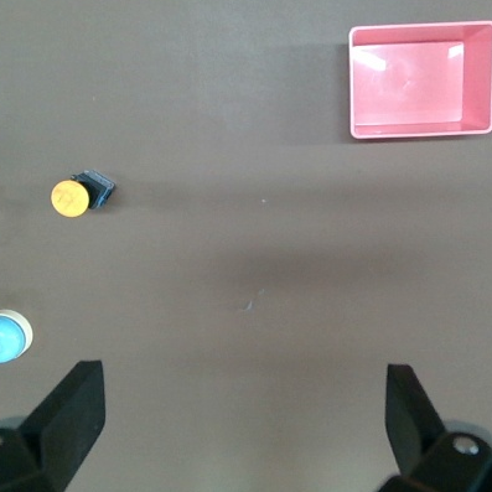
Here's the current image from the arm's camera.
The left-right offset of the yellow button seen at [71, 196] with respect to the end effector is 0.205 metres to the left.
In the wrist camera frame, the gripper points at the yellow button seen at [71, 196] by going up.
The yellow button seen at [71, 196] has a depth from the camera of 0.497 metres.
